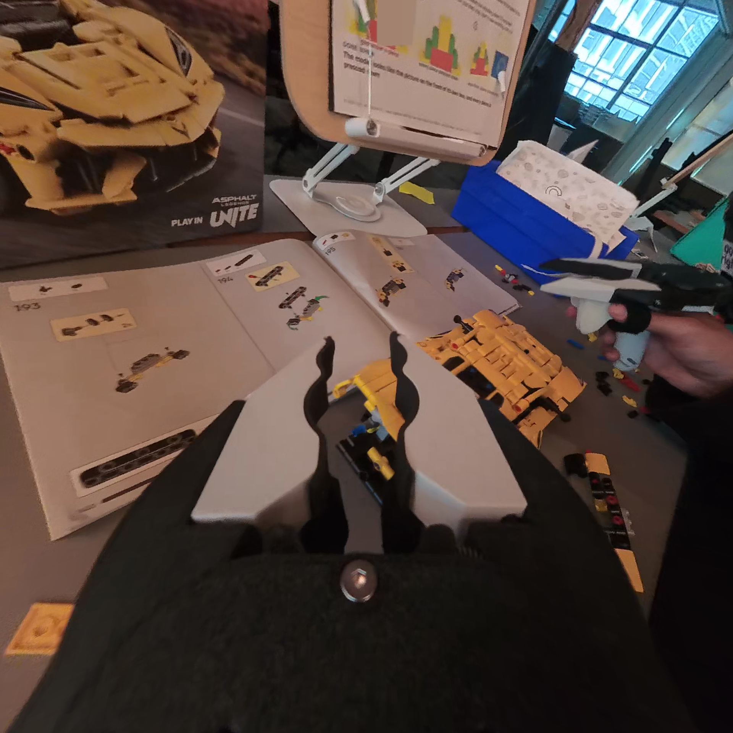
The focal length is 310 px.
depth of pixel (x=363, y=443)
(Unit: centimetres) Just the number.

21.9

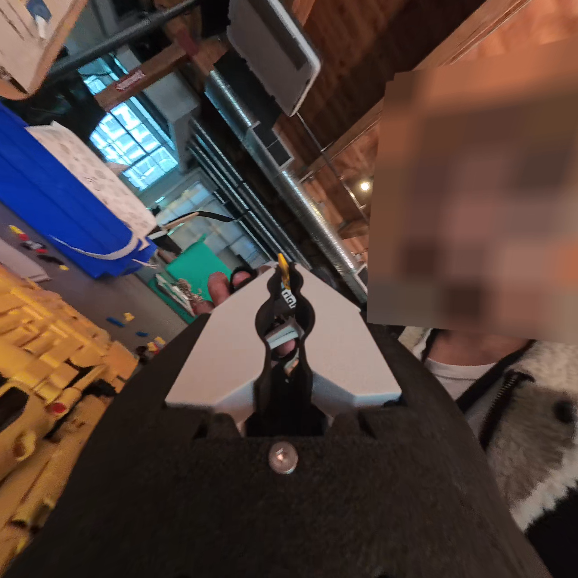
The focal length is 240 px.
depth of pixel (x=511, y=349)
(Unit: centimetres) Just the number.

27.1

